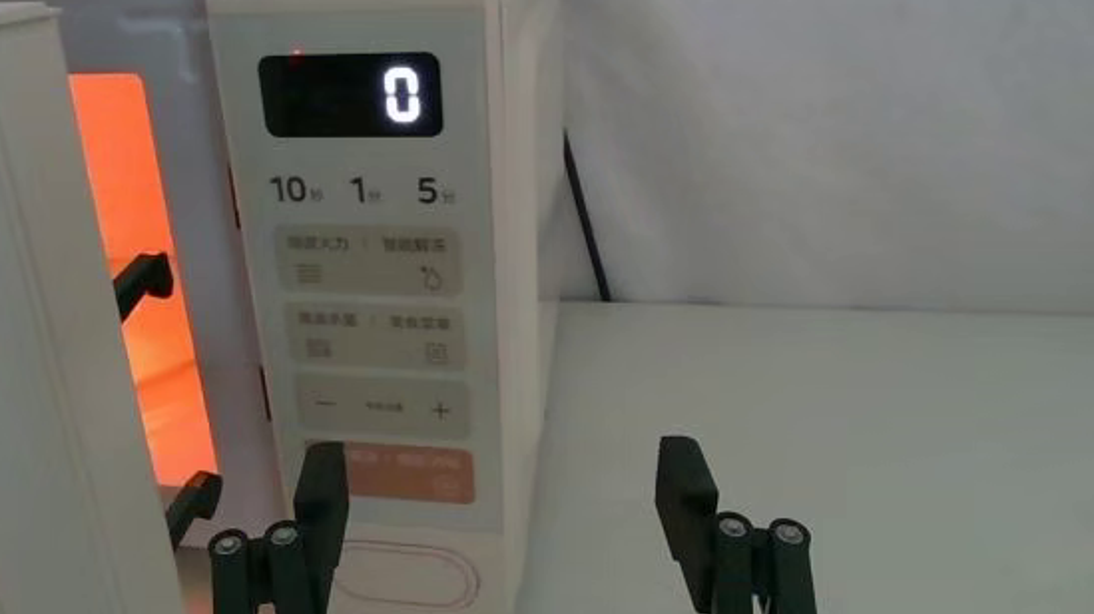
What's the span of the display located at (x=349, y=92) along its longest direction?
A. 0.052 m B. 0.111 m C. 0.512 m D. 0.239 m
A
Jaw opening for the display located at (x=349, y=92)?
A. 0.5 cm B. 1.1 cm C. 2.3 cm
C
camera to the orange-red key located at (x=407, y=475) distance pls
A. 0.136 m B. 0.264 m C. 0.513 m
B
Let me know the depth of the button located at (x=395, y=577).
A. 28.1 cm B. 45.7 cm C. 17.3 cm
A
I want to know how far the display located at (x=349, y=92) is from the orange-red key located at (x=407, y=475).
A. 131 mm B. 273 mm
A
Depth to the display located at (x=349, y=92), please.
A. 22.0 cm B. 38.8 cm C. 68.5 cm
A
